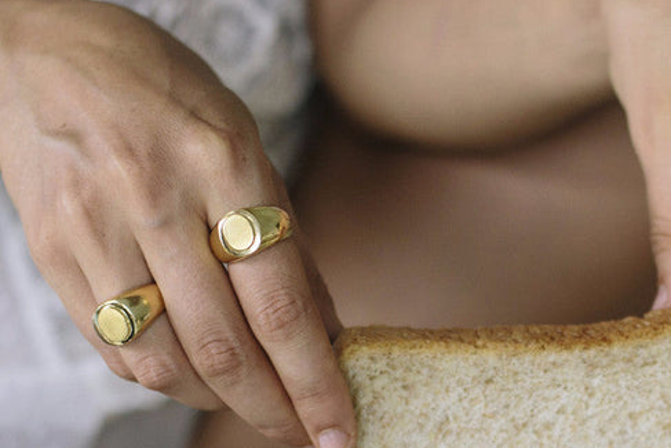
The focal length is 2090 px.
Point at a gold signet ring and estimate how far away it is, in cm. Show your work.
Location: (248, 232)
Opposite edges: (211, 247), (290, 215)
Size in pixels = sqrt((290 - 211)^2 + (247 - 215)^2) = 85 px
Physical size ≈ 2.0 cm
Distance from the camera = focal length * physical size / size in pixels = 2090 * 2.0 / 85 = 49.2 cm
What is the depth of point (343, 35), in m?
0.756
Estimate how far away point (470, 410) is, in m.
0.521
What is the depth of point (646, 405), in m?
0.530
